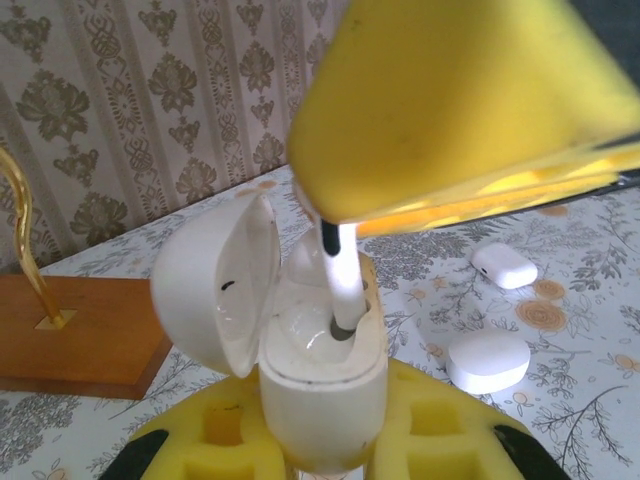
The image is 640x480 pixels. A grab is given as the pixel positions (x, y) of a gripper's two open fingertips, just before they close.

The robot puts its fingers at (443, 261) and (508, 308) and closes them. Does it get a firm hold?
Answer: No

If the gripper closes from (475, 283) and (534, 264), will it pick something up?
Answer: Yes

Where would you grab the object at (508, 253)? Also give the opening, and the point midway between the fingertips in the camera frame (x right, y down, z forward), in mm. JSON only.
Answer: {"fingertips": [[470, 251], [537, 294]], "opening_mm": 83, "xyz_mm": [176, 30, 383]}

